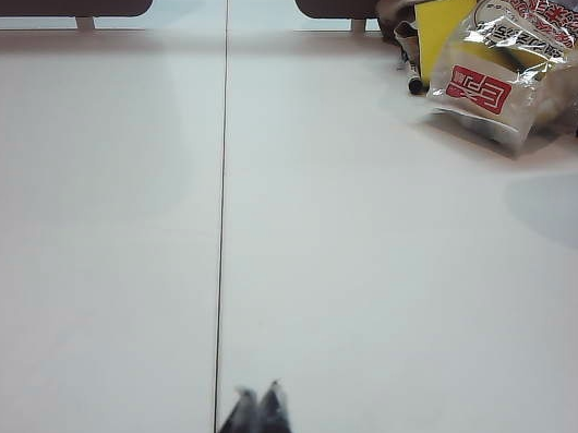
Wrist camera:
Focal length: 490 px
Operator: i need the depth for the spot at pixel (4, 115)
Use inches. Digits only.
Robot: 19.3
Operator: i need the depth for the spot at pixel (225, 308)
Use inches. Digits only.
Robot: 11.4
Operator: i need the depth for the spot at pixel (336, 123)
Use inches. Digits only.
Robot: 19.4
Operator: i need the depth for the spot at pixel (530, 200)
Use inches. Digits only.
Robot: 15.2
